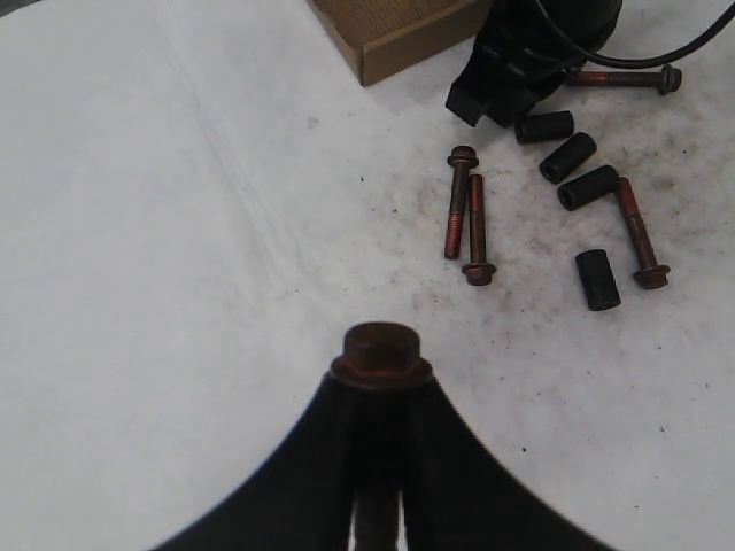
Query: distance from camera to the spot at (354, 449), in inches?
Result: The camera is 4.0 inches from the spot at (354, 449).
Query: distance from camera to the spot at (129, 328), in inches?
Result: The camera is 13.5 inches from the spot at (129, 328).
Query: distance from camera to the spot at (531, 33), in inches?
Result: The camera is 11.3 inches from the spot at (531, 33).
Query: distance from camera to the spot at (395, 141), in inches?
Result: The camera is 15.0 inches from the spot at (395, 141).
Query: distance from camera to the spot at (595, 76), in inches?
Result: The camera is 15.1 inches from the spot at (595, 76).
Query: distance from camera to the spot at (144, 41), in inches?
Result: The camera is 16.3 inches from the spot at (144, 41).
